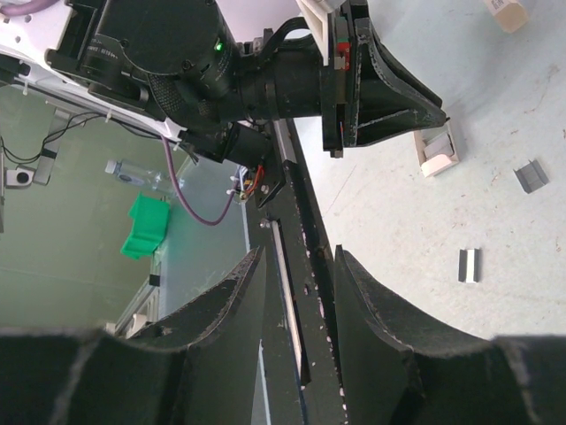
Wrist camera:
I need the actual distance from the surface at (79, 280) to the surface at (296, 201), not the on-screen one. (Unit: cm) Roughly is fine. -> I'd say 149 cm.
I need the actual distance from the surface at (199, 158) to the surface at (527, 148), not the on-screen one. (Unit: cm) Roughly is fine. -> I'd say 78 cm.
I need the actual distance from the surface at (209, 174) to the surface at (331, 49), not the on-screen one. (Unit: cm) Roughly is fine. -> I'd say 65 cm.
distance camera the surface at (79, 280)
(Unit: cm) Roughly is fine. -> I'd say 168 cm.
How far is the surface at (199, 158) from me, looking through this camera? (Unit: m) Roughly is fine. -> Roughly 0.95 m.
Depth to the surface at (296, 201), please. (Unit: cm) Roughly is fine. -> 52 cm or so.
